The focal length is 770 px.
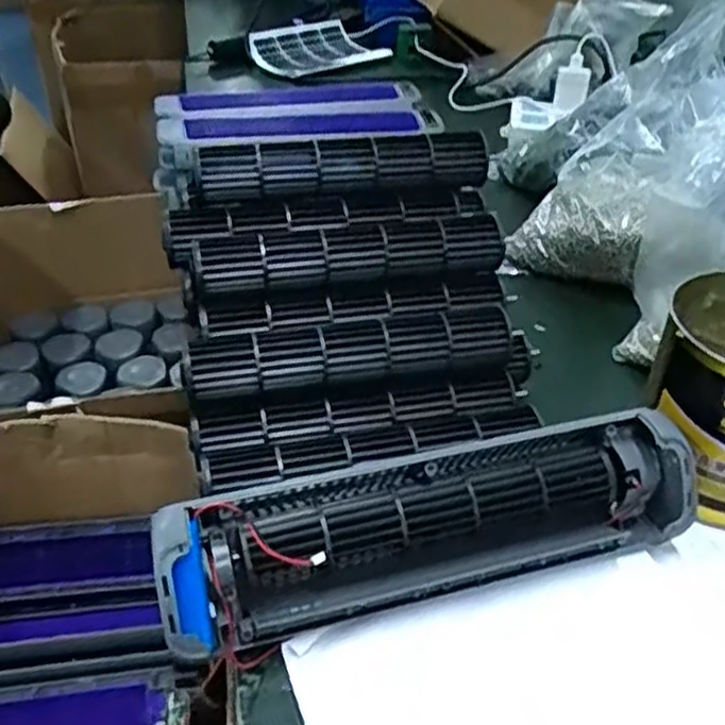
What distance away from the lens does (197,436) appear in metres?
0.496

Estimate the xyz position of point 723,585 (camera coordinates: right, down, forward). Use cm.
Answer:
(21.4, 13.2, 45.8)

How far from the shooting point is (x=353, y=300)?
0.550 m

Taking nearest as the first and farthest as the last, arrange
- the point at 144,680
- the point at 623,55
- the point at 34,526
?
1. the point at 144,680
2. the point at 34,526
3. the point at 623,55

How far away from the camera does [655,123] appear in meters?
0.716

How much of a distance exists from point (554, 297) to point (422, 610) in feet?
1.143

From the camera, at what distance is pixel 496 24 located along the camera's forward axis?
107.4 centimetres

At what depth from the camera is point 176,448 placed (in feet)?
2.744

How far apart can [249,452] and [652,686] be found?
27.0 cm

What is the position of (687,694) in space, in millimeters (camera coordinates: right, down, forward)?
(171, 175, 406)

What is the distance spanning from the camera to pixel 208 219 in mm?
554

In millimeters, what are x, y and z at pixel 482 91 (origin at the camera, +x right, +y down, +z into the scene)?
(167, -379, 1081)

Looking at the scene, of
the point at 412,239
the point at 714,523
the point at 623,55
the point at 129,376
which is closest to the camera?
the point at 714,523

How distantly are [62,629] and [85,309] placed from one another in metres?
0.539

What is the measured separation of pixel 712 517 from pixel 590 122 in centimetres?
44.7

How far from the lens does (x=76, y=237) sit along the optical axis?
1.098 m

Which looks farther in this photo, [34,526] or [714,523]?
[34,526]

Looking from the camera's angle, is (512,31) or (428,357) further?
(512,31)

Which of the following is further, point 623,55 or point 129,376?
point 129,376

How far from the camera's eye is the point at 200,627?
0.402 m

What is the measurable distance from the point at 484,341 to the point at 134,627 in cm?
49.7

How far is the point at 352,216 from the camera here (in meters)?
0.578

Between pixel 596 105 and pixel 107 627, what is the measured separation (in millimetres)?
735
